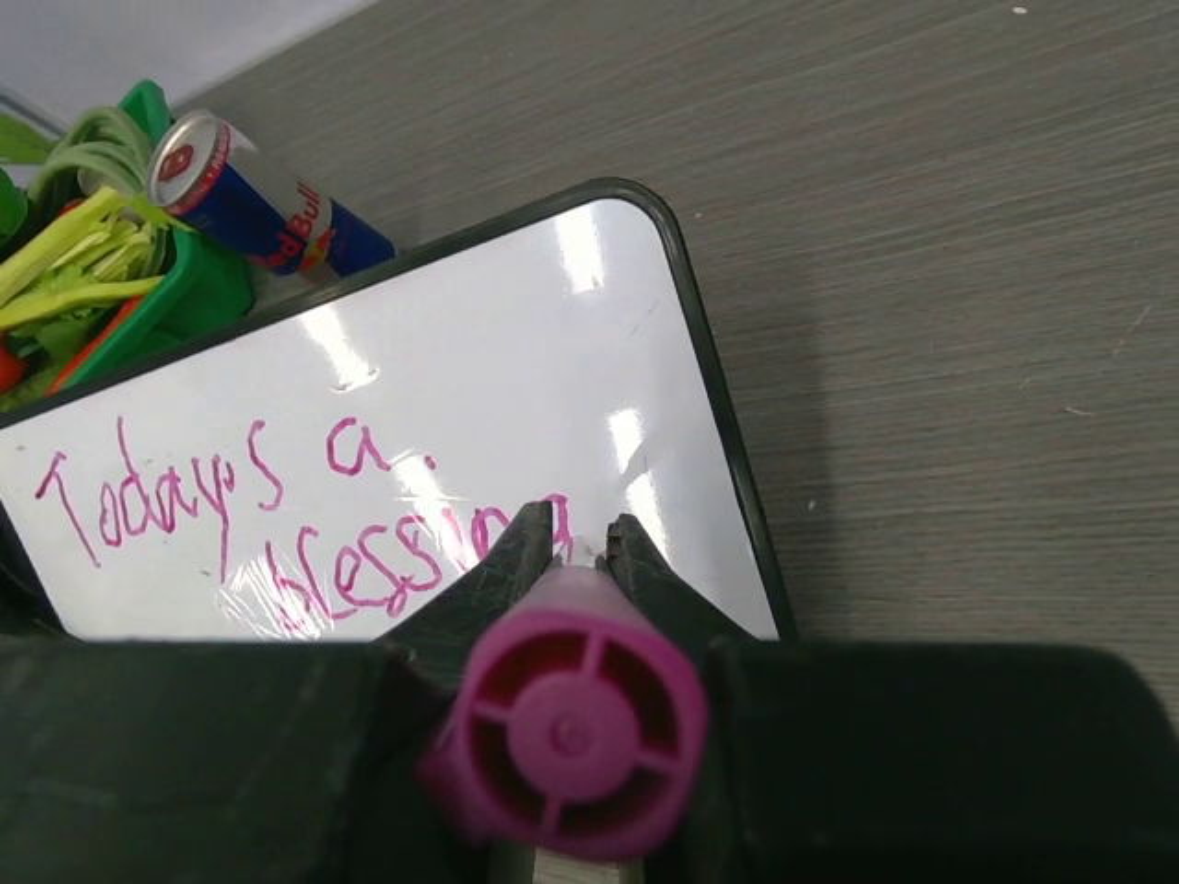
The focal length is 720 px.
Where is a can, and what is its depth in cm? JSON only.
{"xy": [210, 179], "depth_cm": 32.2}
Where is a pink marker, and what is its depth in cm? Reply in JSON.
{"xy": [566, 750], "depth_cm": 5.1}
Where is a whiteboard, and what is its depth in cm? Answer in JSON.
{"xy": [301, 477], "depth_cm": 25.1}
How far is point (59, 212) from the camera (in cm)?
51.7
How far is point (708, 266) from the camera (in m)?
0.336
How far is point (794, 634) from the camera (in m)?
0.220
